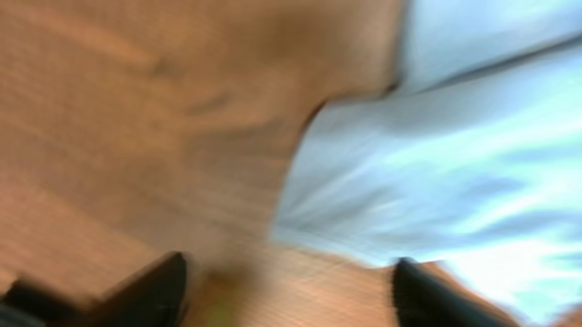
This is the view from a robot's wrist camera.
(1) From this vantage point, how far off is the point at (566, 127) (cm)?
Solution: 14.3
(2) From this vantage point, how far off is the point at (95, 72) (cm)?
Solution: 16.6
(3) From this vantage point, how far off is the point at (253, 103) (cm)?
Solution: 16.0
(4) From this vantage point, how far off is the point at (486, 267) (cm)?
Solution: 17.1
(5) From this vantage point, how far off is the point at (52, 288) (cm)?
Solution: 22.1
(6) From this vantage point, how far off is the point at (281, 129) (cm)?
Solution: 16.3
